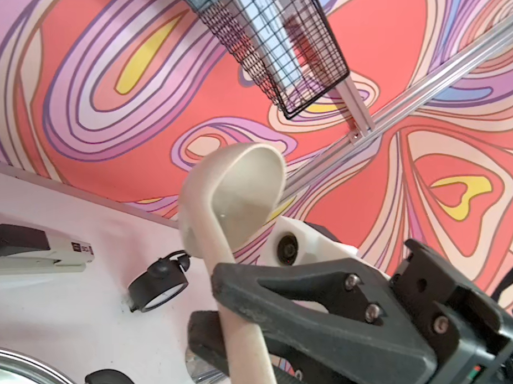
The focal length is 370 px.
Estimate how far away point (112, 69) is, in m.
0.509
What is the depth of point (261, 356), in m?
0.115
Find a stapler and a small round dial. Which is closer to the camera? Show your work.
Stapler: at (28, 257), depth ≈ 43.6 cm
Small round dial: at (157, 291), depth ≈ 56.1 cm
Compare the depths: 43.6 < 56.1
Closer to the camera: stapler
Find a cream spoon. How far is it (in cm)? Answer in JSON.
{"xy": [257, 379], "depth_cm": 10.6}
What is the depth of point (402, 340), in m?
0.131
